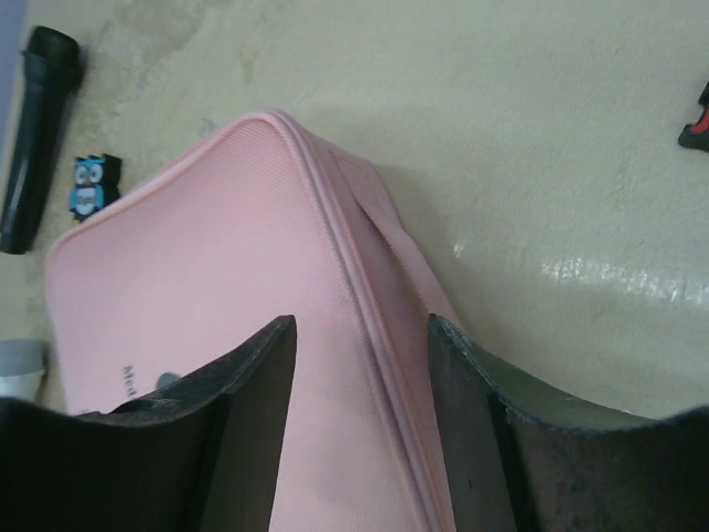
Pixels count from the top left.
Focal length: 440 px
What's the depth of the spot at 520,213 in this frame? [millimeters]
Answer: 243 millimeters
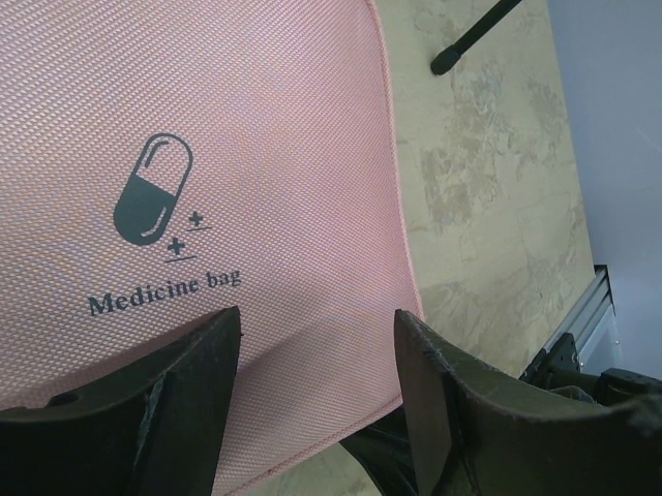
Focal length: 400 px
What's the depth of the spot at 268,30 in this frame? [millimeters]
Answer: 156 millimeters
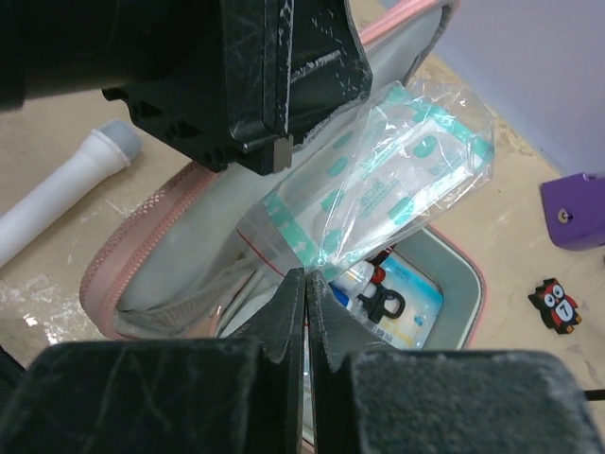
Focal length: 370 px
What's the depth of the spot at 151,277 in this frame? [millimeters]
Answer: 140 millimeters
